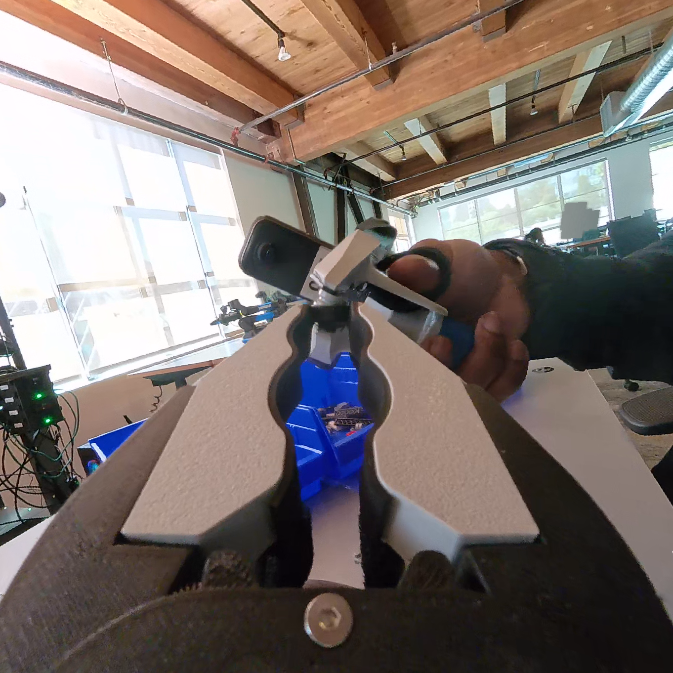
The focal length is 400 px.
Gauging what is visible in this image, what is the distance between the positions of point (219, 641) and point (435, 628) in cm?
2.7

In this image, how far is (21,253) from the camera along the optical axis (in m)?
2.576

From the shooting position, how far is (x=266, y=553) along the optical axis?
0.972ft

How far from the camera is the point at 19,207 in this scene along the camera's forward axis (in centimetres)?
260.6

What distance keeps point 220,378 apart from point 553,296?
0.278m

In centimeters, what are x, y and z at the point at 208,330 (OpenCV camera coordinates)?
(-130.4, -5.0, 402.3)

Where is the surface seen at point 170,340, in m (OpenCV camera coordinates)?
(-1.508, 0.040, 3.577)

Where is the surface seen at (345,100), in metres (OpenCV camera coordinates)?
(0.104, -2.893, 5.017)

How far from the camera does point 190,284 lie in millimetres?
3909

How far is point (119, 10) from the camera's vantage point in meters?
2.778

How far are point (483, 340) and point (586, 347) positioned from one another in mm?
138

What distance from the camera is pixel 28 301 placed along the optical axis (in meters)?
2.561

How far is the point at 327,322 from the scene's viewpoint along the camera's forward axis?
145mm

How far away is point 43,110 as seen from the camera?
2.851m

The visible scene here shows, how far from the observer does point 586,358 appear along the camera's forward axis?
12.72 inches
